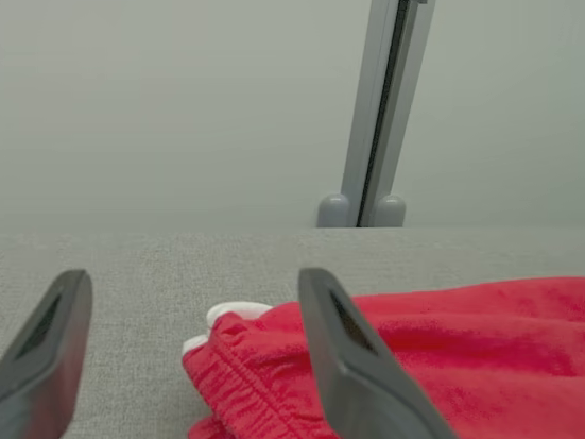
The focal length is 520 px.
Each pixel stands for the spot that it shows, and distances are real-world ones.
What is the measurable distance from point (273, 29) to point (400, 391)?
555 millimetres

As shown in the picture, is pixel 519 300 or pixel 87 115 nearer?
pixel 519 300

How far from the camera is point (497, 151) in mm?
697

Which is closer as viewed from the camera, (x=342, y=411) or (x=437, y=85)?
(x=342, y=411)

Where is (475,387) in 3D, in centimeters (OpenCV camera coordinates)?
(6.0, 5.6, 18.0)

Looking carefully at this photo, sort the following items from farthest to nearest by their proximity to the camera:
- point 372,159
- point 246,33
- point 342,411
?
1. point 372,159
2. point 246,33
3. point 342,411

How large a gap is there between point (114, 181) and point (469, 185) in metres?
0.45

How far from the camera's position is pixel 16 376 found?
6.9 cm

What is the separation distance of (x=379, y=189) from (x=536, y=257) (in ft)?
1.20

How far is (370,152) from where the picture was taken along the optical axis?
68.2 centimetres

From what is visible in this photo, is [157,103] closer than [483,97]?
Yes

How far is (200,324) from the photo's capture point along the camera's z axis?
246 millimetres

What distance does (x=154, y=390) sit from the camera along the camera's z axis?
204 millimetres

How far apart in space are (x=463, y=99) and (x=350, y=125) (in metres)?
0.13

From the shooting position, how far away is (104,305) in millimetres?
255

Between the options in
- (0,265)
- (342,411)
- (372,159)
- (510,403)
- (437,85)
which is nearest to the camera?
(342,411)

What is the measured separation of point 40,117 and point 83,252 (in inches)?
13.57

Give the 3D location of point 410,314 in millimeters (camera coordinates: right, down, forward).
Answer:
(44, 37, 208)

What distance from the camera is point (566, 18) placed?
626mm

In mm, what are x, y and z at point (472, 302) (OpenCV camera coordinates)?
(74, 35, 230)

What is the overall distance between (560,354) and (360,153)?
19.30 inches

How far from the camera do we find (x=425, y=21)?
605 millimetres

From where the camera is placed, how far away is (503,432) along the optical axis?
16.7 cm
